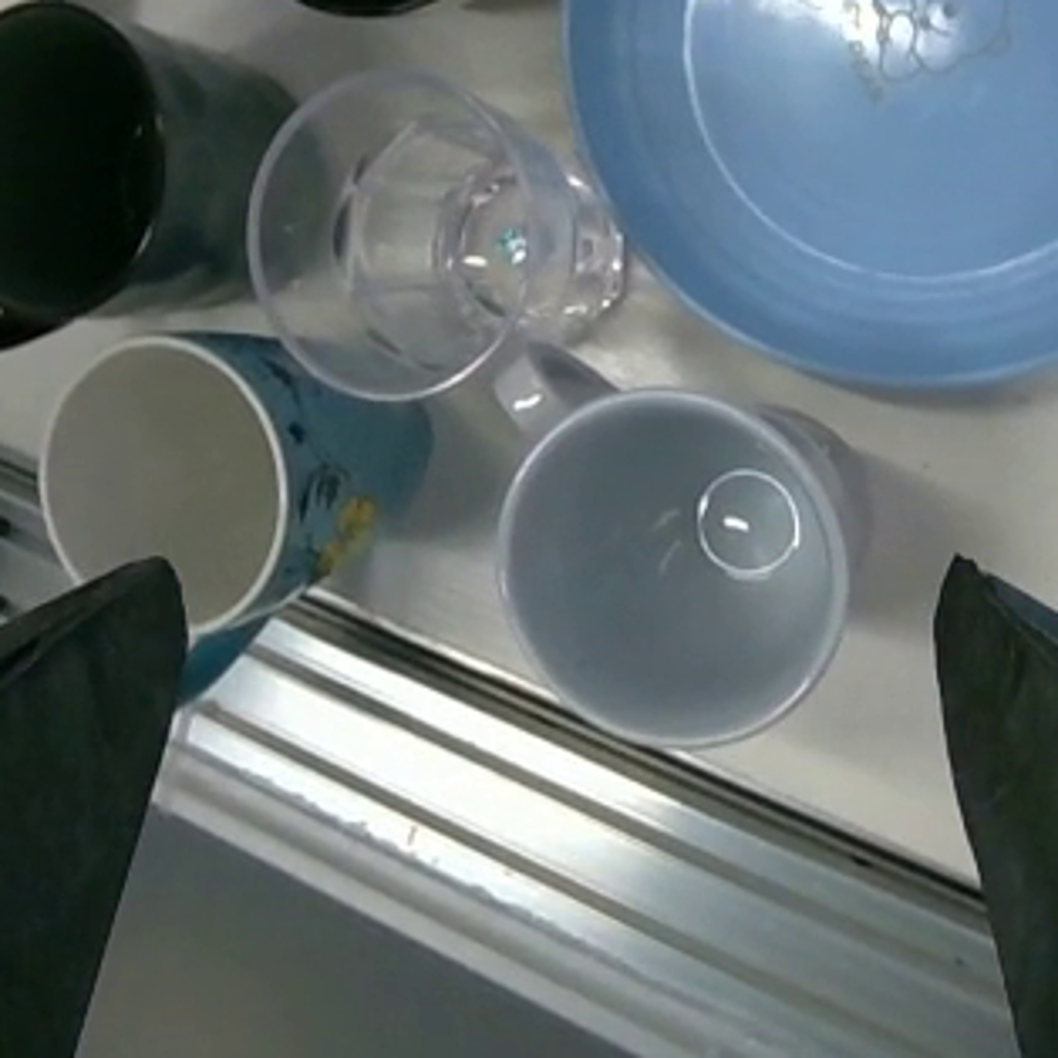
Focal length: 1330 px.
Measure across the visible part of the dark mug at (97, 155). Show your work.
Actual size: about 8.7 cm
Opposite edges: (54, 327), (130, 26)
Size in the image = sqrt((130 - 54)^2 + (327 - 26)^2) = 310 px
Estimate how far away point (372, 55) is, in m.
0.432
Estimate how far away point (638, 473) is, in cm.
34.6
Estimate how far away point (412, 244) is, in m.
0.394
